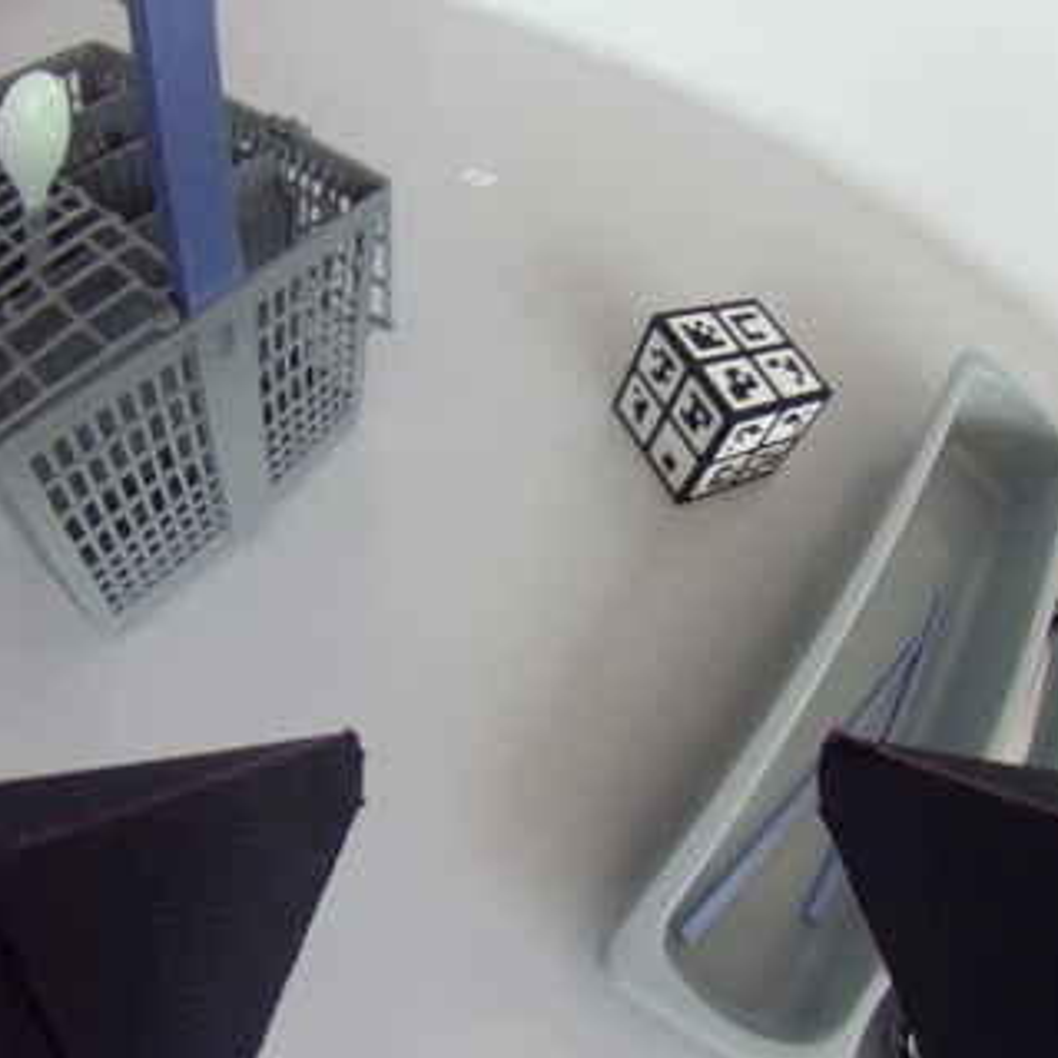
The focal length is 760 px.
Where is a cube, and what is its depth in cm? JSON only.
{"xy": [721, 396], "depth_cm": 28.7}
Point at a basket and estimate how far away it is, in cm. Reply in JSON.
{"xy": [134, 416], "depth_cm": 16.9}
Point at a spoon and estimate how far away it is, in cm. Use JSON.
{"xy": [38, 101], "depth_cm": 13.5}
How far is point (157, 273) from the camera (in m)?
0.17
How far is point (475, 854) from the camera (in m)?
0.23
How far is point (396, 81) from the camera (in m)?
0.47
